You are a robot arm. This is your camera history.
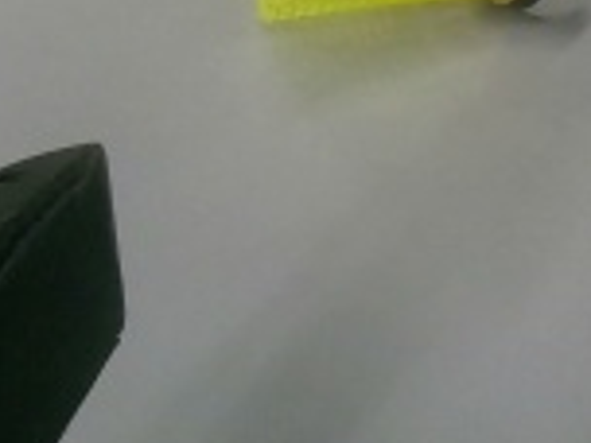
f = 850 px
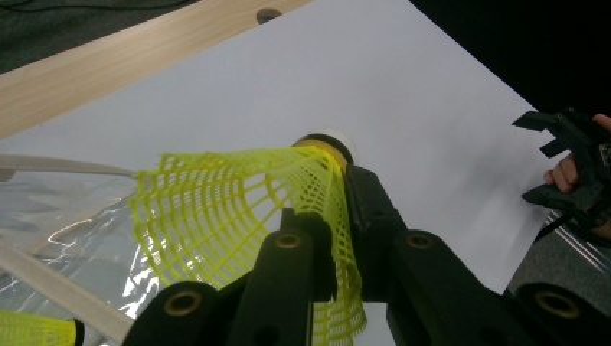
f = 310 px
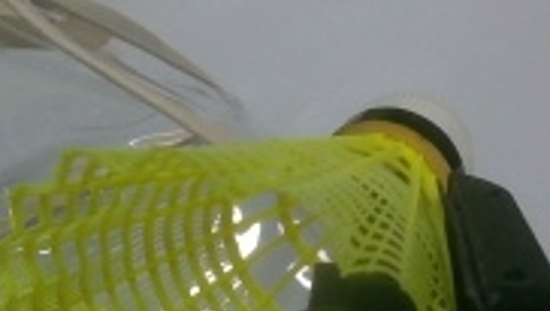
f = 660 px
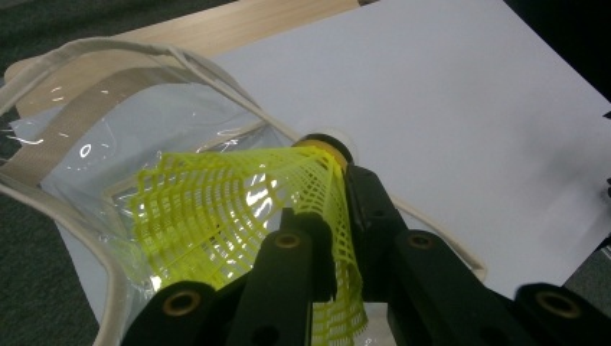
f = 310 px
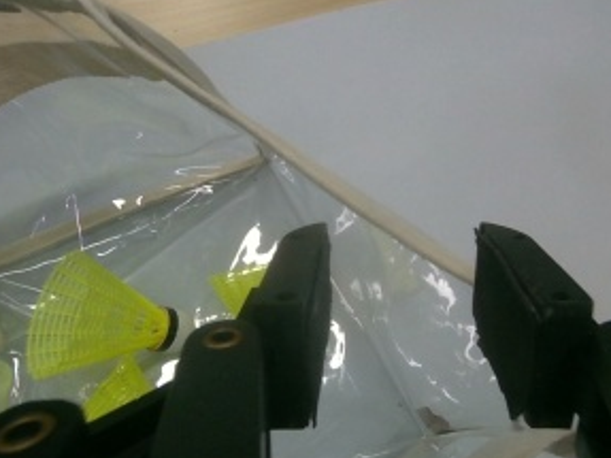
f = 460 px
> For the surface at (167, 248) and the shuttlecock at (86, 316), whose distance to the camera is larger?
The surface at (167, 248)
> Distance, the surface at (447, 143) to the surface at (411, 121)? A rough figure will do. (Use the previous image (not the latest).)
0.06 m
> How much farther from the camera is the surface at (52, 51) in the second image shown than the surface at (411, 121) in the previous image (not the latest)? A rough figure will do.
0.64 m
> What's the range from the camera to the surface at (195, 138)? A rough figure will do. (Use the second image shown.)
0.38 m
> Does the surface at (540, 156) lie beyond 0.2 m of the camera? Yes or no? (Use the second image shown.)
Yes
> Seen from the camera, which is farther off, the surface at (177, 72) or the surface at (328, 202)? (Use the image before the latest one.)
The surface at (177, 72)
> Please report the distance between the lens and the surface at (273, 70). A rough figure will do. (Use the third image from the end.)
0.43 m
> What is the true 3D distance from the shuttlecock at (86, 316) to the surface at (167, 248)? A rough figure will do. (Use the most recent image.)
0.09 m
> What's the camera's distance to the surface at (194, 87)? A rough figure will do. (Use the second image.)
0.40 m
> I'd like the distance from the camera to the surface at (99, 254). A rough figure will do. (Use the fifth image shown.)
0.31 m
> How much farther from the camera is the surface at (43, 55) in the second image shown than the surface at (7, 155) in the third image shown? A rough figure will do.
0.70 m
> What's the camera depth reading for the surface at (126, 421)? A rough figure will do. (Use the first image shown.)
0.16 m
